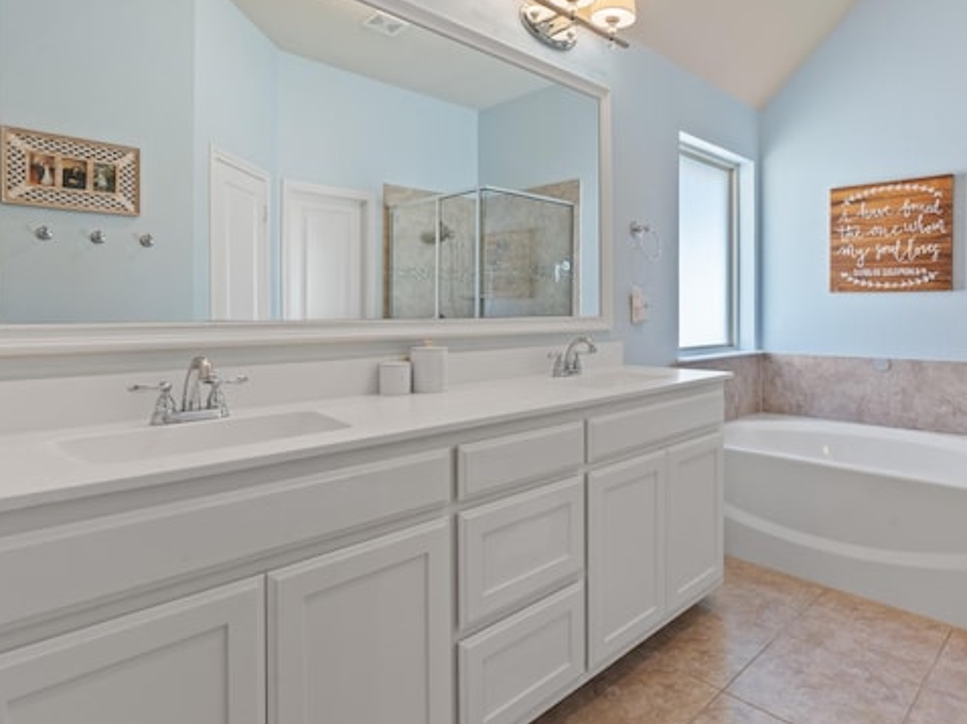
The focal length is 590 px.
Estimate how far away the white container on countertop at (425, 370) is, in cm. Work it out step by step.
Edges: (427, 341), (427, 393)
Physical span ≈ 15.1 cm
Apparent span = 393 - 341 = 52 px
Depth = focal length · physical span / apparent span = 590 · 15.1 / 52 = 171.3 cm
